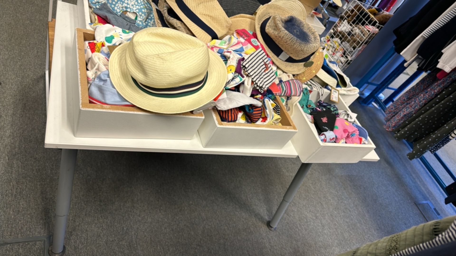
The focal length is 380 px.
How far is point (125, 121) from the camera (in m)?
0.94
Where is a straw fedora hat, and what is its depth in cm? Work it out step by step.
Position in the image: (167, 71)
Endpoints: (109, 64), (225, 79)
Apparent size = √((225 − 109)² + (79 − 64)²) = 117 px
Physical size ≈ 29.2 cm
Distance from the camera = focal length × physical size ÷ apparent size = 380 × 29.2 ÷ 117 = 94.8 cm
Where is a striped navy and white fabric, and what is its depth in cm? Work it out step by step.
Position in the image: (259, 69)
Endpoints: (252, 53), (267, 89)
Apparent size = √((267 − 252)² + (89 − 53)²) = 39 px
Physical size ≈ 11.9 cm
Distance from the camera = focal length × physical size ÷ apparent size = 380 × 11.9 ÷ 39 = 115.9 cm
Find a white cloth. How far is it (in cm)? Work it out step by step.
Position in the image: (235, 100)
Endpoints: (215, 102), (261, 101)
Apparent size = √((261 − 215)² + (102 − 101)²) = 46 px
Physical size ≈ 13.1 cm
Distance from the camera = focal length × physical size ÷ apparent size = 380 × 13.1 ÷ 46 = 108.2 cm
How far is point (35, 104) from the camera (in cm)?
157.6
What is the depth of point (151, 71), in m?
0.89
